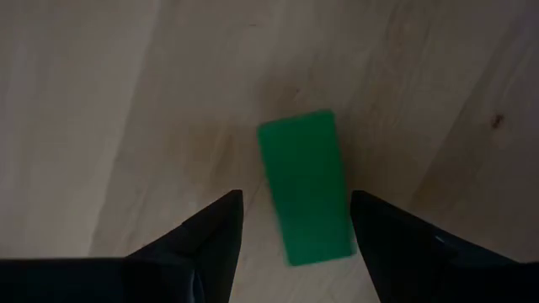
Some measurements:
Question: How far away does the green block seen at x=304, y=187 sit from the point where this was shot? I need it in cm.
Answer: about 11.3cm

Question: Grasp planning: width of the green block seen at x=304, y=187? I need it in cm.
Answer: about 3.1cm

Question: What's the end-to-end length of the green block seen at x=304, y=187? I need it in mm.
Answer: about 65mm

